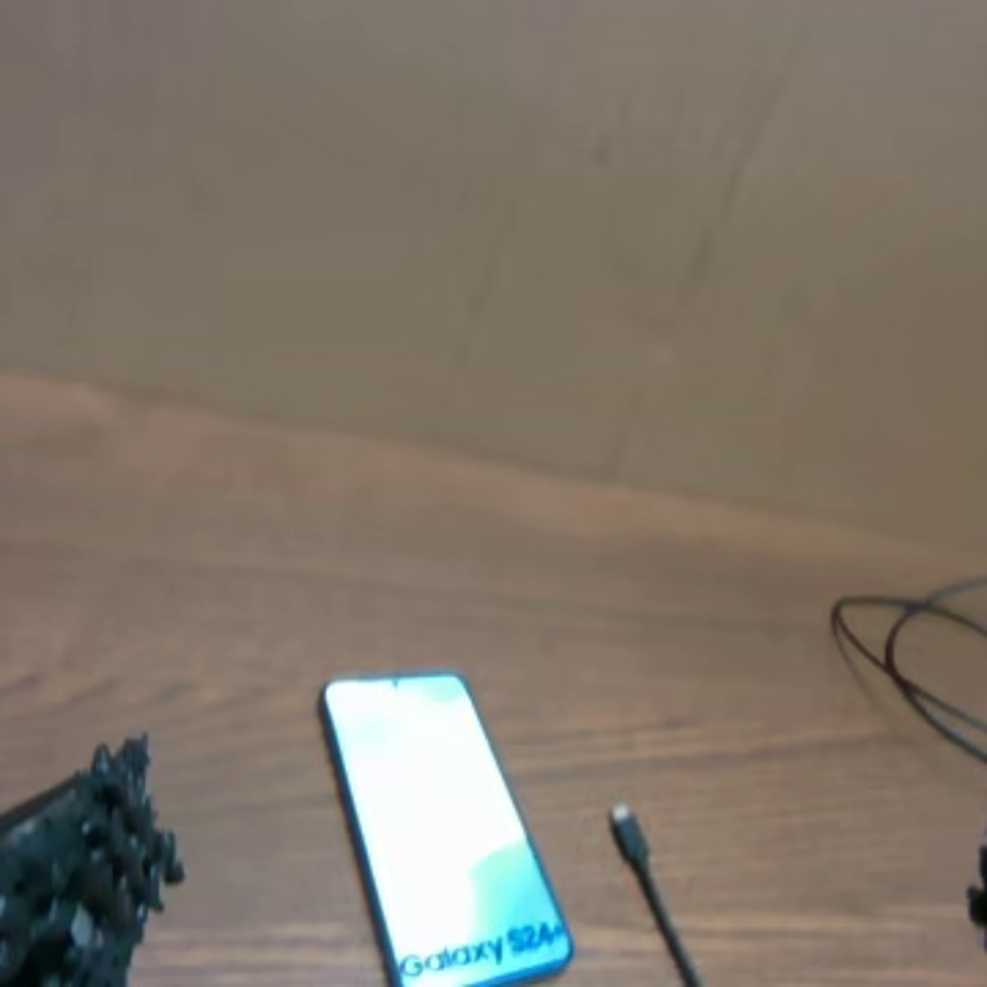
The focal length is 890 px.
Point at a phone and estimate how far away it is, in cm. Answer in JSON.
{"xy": [470, 917], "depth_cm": 35.7}
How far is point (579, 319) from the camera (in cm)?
64.3
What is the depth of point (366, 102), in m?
0.531
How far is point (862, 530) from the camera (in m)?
0.812
